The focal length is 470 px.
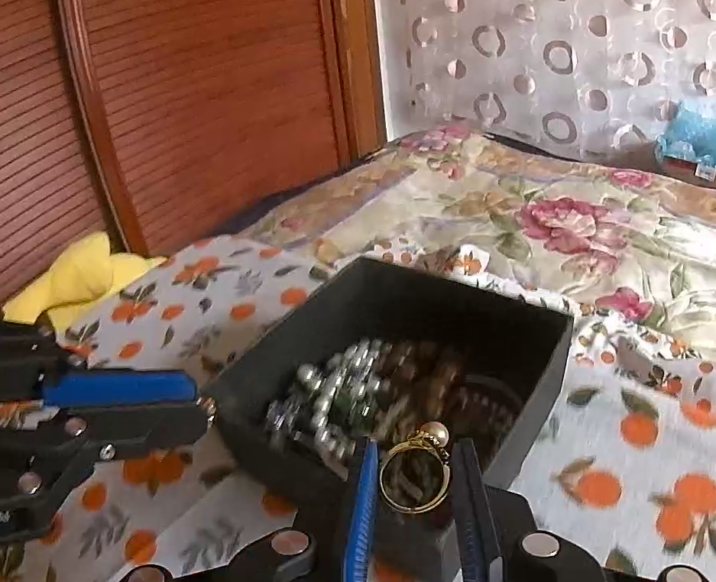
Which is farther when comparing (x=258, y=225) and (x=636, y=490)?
(x=258, y=225)

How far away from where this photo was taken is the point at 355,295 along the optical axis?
0.886 ft

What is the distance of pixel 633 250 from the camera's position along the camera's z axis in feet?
2.734

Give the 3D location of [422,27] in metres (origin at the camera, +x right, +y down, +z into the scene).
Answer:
(0.261, -1.217, 1.912)

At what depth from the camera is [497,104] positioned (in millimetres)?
1916

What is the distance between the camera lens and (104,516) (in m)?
0.214

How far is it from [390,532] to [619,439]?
132 mm

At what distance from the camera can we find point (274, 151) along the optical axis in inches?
45.79

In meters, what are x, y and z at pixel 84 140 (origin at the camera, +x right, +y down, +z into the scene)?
(-0.541, -0.303, 0.781)

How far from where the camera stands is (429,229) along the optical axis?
983 mm

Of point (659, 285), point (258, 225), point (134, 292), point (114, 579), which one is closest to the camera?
point (114, 579)

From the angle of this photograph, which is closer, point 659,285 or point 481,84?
point 659,285

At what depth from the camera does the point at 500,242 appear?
2.987 ft

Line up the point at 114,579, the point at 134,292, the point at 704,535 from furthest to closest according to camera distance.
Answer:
1. the point at 134,292
2. the point at 114,579
3. the point at 704,535

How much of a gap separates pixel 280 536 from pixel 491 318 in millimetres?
173

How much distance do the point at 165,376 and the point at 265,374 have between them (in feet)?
0.235

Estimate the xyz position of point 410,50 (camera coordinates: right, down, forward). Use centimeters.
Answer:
(21.7, -114.0, 201.2)

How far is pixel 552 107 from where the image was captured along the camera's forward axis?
1764 millimetres

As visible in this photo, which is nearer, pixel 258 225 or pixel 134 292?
pixel 134 292

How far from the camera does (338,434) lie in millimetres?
213

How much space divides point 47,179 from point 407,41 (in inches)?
69.55

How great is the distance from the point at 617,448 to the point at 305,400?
0.158 meters

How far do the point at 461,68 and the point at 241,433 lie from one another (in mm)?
2094
